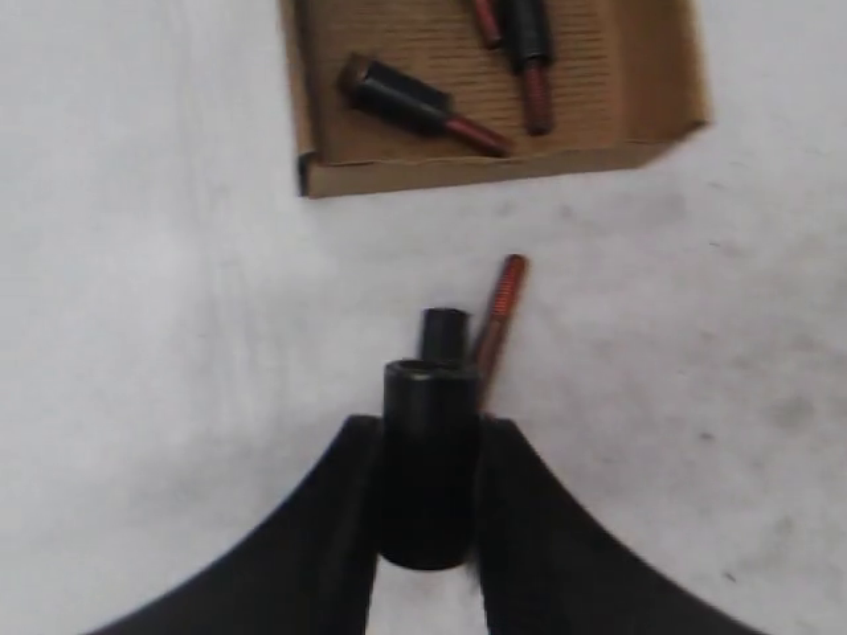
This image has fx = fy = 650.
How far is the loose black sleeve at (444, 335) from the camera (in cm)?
24.6
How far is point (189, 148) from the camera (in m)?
0.256
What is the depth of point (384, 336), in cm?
25.9
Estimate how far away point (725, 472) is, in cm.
27.9
